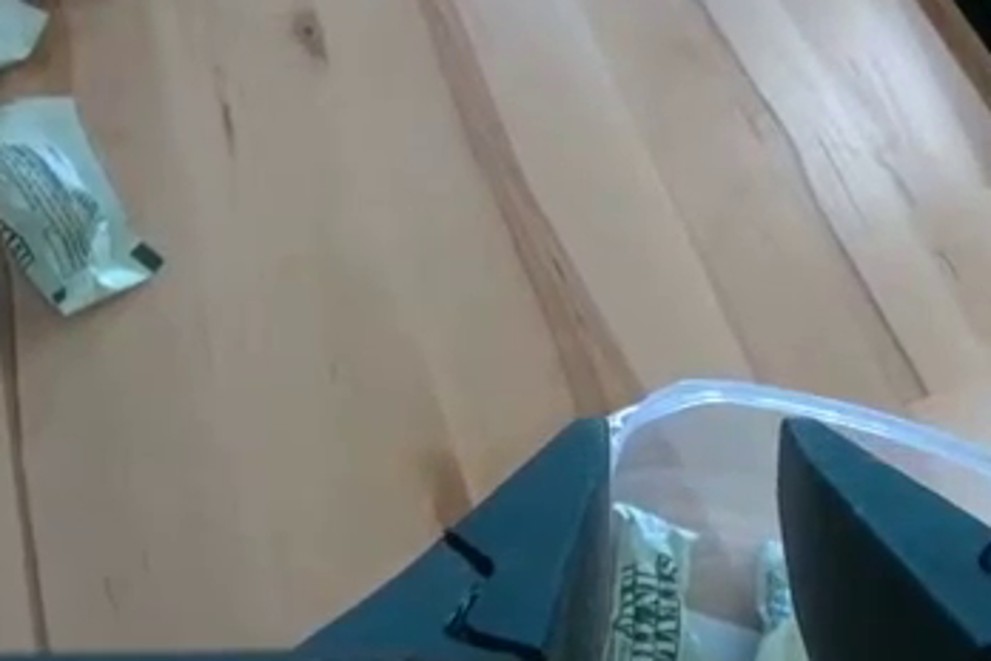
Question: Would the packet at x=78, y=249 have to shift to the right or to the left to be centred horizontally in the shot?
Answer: right

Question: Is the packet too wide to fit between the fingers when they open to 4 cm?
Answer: no

